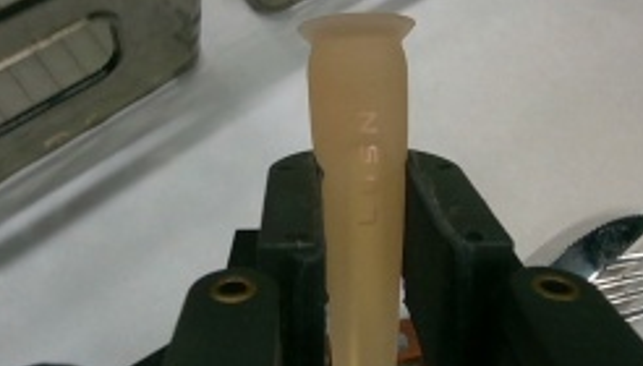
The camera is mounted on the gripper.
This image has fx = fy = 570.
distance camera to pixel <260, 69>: 21.5 cm
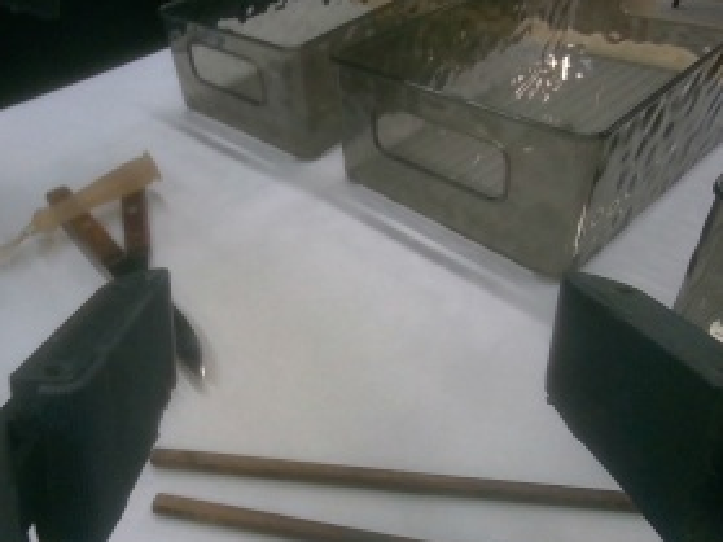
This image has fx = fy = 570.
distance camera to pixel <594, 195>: 24.2 cm
